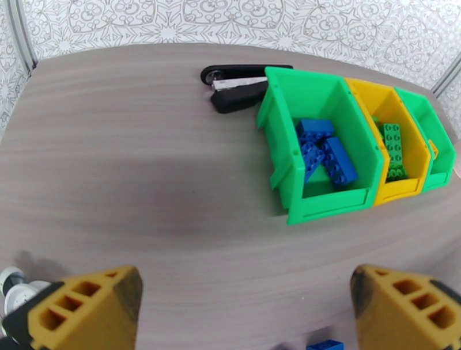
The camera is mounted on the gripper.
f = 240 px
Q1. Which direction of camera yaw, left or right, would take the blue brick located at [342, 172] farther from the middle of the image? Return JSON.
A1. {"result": "left"}

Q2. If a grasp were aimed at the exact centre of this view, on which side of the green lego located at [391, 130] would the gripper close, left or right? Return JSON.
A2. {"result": "left"}

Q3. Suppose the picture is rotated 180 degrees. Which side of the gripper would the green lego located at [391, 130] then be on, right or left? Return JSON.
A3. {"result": "left"}

